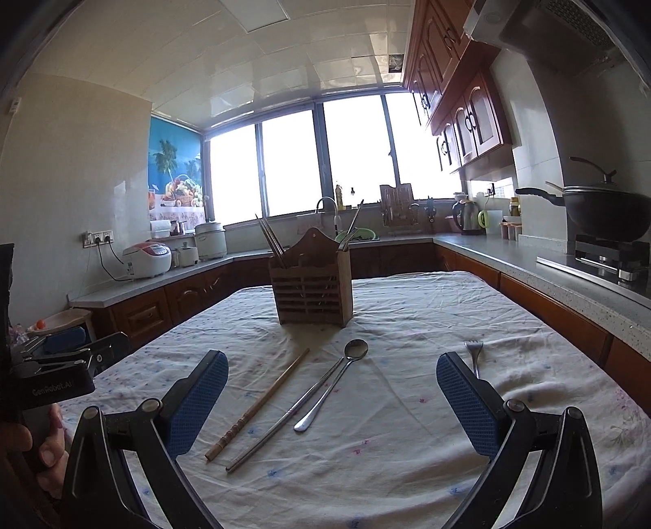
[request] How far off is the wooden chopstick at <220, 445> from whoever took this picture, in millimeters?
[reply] I'd say 186 mm.
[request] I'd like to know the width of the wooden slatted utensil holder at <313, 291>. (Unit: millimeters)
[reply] Something like 159 mm.
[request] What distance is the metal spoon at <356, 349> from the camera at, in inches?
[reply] Maybe 14 in.
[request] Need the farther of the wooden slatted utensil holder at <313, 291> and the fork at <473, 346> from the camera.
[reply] The more distant is the wooden slatted utensil holder.
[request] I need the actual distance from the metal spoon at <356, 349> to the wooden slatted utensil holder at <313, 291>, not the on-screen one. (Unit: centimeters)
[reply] ~16 cm
